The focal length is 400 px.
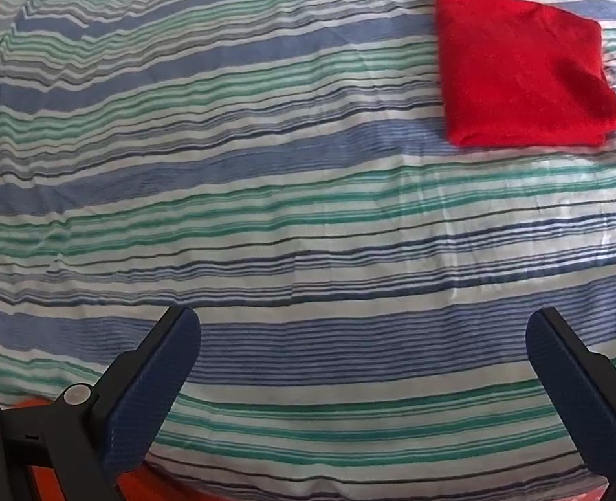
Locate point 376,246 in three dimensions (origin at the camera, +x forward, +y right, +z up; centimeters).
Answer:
(33.4, 5.7, 0.3)

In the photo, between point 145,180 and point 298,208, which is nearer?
point 298,208

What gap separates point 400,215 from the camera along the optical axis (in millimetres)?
338

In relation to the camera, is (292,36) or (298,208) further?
(292,36)

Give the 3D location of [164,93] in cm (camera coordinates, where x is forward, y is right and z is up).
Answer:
(51.1, -21.0, 21.3)

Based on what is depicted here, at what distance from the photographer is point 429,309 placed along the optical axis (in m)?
0.30

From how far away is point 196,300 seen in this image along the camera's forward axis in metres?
0.36

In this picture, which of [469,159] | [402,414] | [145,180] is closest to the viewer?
[402,414]

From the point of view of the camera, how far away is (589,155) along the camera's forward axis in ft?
1.01

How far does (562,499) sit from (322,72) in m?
0.50

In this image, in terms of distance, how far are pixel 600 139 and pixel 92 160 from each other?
624 mm

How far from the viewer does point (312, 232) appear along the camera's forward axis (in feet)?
1.18

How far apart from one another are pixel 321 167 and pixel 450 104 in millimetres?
141

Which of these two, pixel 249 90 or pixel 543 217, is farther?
pixel 249 90

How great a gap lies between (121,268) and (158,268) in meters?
0.05

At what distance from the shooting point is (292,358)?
1.018 feet

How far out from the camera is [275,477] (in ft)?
0.89

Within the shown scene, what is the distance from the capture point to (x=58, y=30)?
0.62 meters

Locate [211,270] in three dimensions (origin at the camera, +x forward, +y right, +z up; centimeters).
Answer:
(36.6, -9.0, -2.0)

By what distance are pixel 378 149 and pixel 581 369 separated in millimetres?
328

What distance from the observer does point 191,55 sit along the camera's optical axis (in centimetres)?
53.6

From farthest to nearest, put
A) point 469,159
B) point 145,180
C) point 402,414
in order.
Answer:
point 145,180 > point 469,159 > point 402,414

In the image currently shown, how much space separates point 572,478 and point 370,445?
15.1 centimetres
